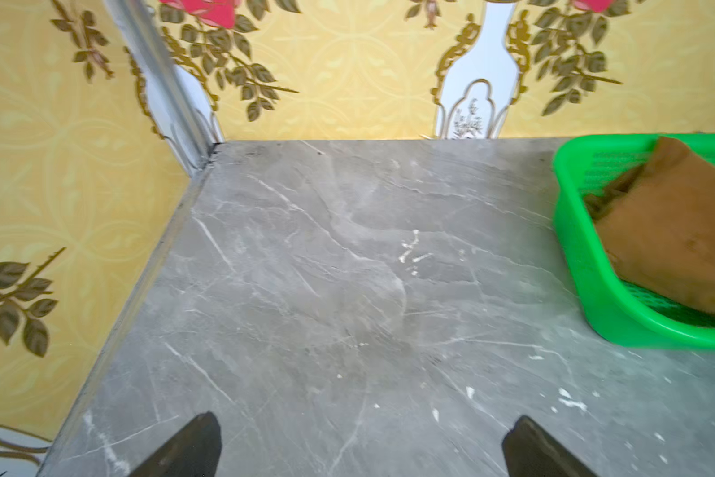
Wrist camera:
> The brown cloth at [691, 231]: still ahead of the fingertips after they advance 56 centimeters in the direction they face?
no
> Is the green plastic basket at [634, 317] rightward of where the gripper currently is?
yes
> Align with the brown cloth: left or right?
right
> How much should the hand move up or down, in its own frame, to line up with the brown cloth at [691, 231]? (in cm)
3 down
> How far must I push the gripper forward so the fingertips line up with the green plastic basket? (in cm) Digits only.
15
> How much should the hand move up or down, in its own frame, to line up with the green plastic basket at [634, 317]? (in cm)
7 down
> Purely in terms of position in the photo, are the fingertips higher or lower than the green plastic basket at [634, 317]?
lower
